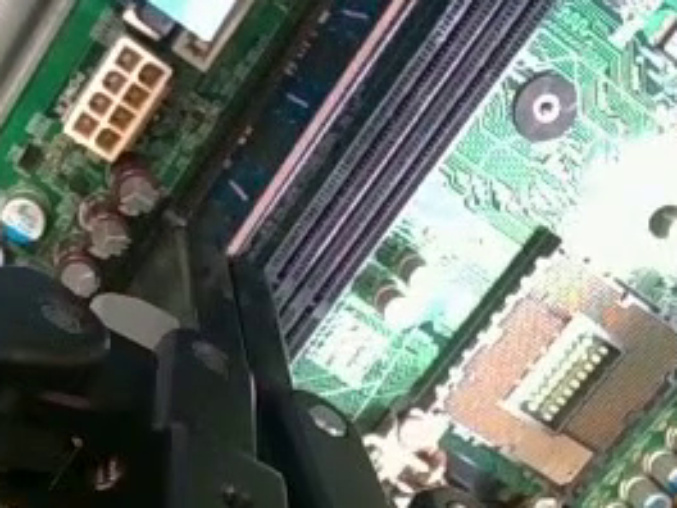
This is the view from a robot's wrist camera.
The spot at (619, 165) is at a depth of 19.9 cm.
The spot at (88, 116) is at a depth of 16.5 cm.
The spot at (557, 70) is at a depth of 19.1 cm.
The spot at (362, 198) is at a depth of 18.4 cm.
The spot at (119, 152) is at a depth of 16.5 cm.
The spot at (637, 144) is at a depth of 19.9 cm.
